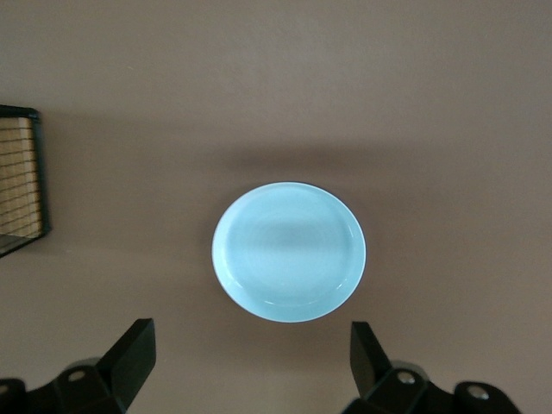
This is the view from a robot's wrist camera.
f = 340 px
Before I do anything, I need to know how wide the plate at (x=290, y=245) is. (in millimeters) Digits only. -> 188
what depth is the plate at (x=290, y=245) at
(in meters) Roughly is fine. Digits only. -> 0.42
